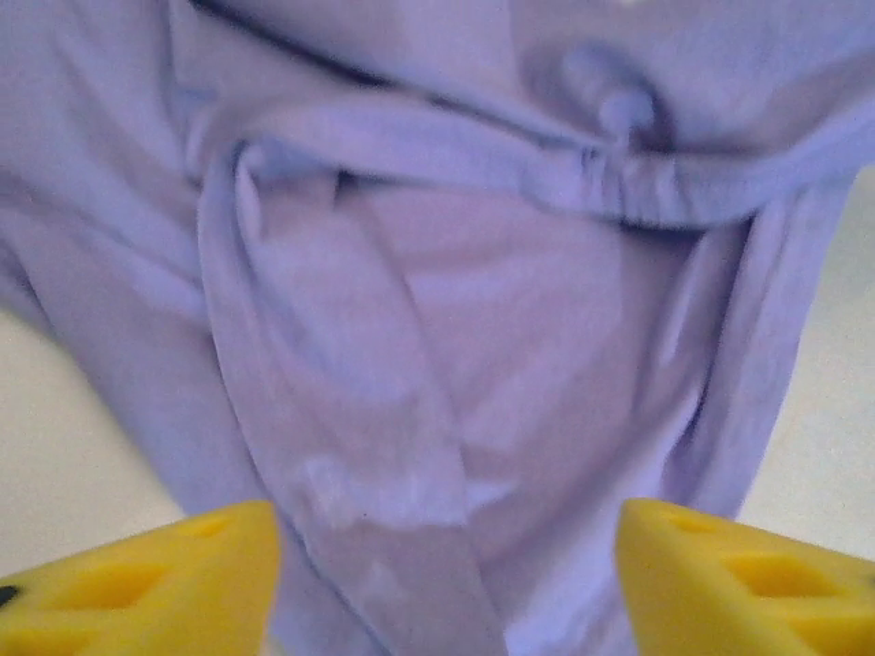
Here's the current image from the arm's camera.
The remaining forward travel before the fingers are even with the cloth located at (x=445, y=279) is 17.0 centimetres.
